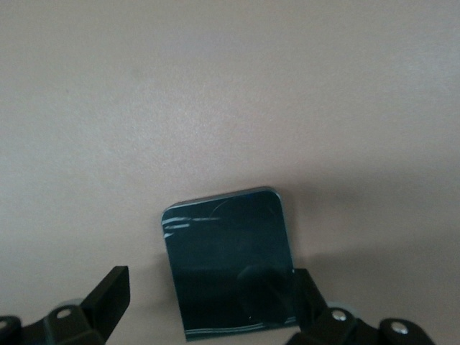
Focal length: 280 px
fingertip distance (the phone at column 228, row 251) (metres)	0.017
